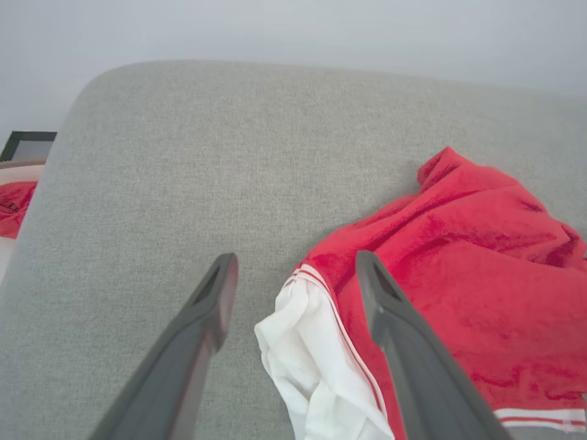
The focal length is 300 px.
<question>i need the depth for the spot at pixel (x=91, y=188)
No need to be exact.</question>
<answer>Close to 11 in.</answer>
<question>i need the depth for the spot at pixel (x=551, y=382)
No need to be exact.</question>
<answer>Close to 9 in.</answer>
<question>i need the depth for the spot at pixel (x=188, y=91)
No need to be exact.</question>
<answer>Close to 14 in.</answer>
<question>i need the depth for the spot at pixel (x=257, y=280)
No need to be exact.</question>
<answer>Close to 10 in.</answer>
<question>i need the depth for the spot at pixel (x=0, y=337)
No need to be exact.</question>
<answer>Close to 9 in.</answer>
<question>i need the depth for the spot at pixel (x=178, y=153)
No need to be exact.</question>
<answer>Close to 12 in.</answer>
